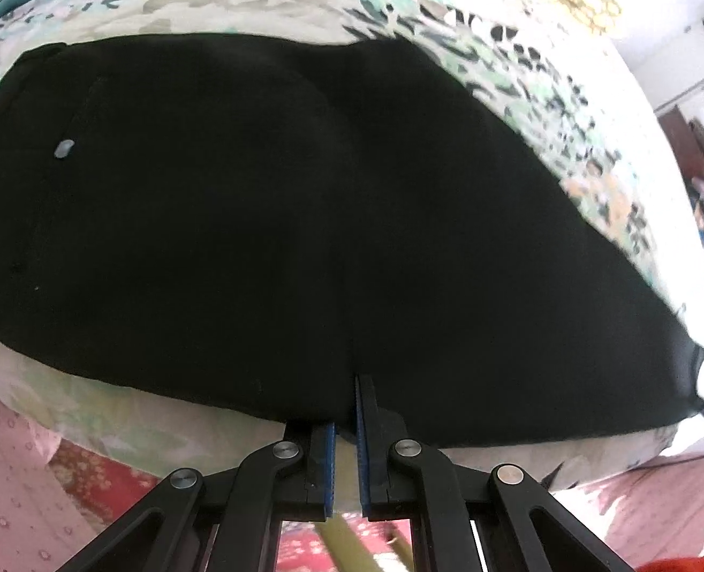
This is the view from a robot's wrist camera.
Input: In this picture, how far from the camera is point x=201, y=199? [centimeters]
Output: Approximately 13.1 cm.
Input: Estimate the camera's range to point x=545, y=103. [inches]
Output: Approximately 13.0 in.
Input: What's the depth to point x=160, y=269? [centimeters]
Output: Approximately 12.2 cm.
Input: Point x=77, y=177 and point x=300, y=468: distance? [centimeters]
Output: Approximately 16.8 cm.
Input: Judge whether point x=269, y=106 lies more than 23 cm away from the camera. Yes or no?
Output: No.
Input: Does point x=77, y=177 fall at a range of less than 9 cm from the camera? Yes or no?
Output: No.
